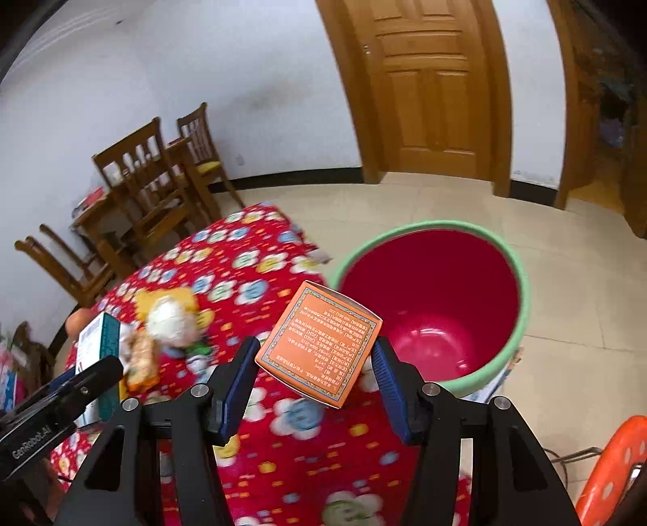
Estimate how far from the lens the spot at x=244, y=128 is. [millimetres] 1710 millimetres
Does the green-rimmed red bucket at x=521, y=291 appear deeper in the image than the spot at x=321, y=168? No
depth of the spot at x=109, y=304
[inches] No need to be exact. 15 inches
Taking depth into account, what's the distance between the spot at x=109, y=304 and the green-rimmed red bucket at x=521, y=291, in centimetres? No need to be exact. 69 centimetres
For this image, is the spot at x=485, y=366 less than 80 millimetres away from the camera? No
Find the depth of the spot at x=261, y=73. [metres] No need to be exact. 1.28 metres
